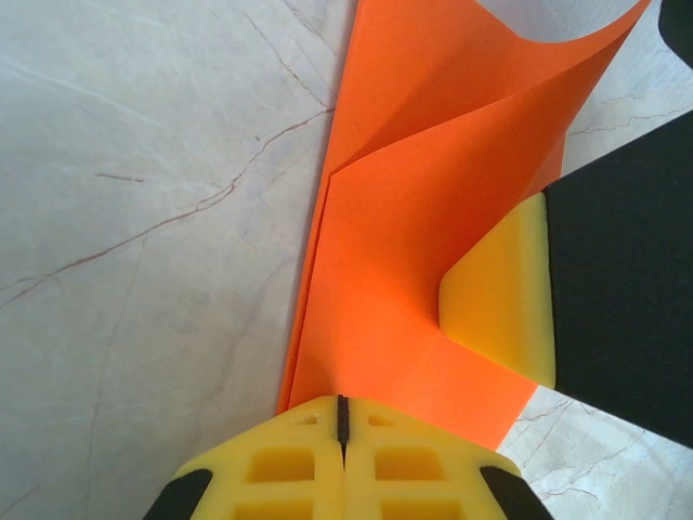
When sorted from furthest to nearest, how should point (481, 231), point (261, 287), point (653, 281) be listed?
1. point (481, 231)
2. point (261, 287)
3. point (653, 281)

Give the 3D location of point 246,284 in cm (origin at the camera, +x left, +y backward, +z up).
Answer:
(1.8, -8.2, -0.4)

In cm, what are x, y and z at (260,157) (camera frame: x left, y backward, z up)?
(1.5, -8.1, 2.0)

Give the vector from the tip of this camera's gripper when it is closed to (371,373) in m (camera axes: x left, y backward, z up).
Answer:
(-0.007, -0.006, 0.009)

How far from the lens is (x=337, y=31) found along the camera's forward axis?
88mm

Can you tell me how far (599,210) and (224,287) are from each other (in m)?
0.066

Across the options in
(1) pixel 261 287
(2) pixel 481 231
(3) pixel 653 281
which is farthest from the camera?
(2) pixel 481 231

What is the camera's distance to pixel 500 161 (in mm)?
119

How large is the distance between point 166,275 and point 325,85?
1.96 inches

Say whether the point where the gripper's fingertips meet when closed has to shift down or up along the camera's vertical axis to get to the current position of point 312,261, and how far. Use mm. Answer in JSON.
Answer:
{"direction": "up", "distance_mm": 35}

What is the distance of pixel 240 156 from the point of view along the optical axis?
0.258 ft

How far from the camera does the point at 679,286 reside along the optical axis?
61 millimetres

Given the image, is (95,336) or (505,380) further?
(505,380)

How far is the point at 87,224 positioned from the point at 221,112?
0.030 m

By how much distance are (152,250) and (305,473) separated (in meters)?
0.046

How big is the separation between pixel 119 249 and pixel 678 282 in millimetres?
86

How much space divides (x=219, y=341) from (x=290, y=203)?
3.0 cm

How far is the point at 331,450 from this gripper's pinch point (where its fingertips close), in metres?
0.025

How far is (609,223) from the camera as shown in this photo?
67mm

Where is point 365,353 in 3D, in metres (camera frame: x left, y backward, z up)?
(-0.006, -0.097, -0.021)

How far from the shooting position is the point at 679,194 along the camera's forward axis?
0.062 metres

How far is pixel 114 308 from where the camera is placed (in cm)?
6.9

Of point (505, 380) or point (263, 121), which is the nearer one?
point (263, 121)

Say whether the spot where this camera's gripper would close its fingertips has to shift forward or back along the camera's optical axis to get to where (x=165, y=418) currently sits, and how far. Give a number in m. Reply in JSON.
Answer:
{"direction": "back", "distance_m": 0.018}

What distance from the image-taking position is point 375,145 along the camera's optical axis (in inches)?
3.74

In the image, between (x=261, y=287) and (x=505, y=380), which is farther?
(x=505, y=380)

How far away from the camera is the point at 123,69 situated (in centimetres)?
6.7
